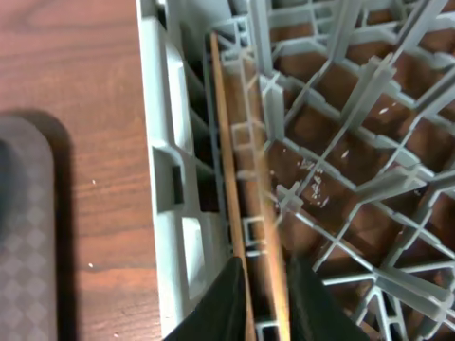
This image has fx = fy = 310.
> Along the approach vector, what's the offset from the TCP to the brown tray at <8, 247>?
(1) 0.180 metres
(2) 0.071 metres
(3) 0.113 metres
(3) 0.113 metres
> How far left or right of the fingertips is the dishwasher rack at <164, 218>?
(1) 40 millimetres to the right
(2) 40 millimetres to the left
(2) 40 millimetres to the left
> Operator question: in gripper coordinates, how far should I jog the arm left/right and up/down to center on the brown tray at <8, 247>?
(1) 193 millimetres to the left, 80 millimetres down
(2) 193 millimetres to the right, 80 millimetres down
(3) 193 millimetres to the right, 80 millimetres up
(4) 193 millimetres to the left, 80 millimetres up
(1) 193 millimetres to the left, 80 millimetres down
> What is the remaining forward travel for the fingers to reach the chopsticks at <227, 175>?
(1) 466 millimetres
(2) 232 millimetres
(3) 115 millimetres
(3) 115 millimetres
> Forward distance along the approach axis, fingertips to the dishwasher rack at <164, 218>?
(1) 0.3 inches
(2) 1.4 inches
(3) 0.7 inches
(2) 1.4 inches
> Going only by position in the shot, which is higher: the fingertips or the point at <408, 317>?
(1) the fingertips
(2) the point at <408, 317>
(1) the fingertips
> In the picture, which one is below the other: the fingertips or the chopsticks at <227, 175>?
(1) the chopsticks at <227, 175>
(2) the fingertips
(2) the fingertips
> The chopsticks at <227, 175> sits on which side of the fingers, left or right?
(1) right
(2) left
(2) left
